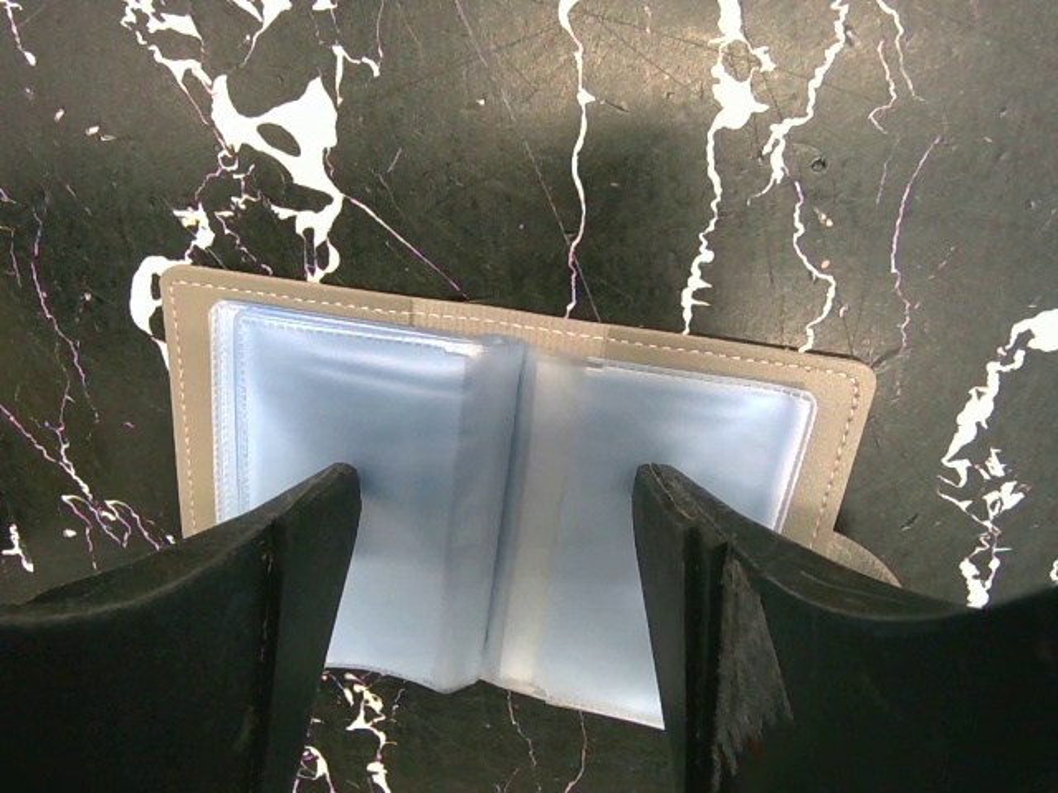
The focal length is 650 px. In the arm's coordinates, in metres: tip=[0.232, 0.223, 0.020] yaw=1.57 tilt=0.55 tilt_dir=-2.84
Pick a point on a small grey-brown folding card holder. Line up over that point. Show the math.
Small grey-brown folding card holder: at (498, 430)
Spot straight below the gripper: (501, 460)
Error right in the image ≈ -0.001 m
Error up in the image ≈ 0.008 m
Image right, in the arm's axes = (cos(yaw), sin(yaw)) = (cos(1.57), sin(1.57)) = (0.001, 1.000)
Image up, in the arm's axes = (-sin(yaw), cos(yaw)) = (-1.000, 0.001)
Move = error right * image right + error up * image up = -0.001 * (0.001, 1.000) + 0.008 * (-1.000, 0.001) = (-0.008, -0.001) m
Goal = tip + move = (0.232, 0.223) + (-0.008, -0.001) = (0.224, 0.222) m
Distance to move = sqrt((-0.008)^2 + (-0.001)^2) = 0.008 m
Lined up before moving (within 0.02 m)? 0.008 < 0.02, so yes
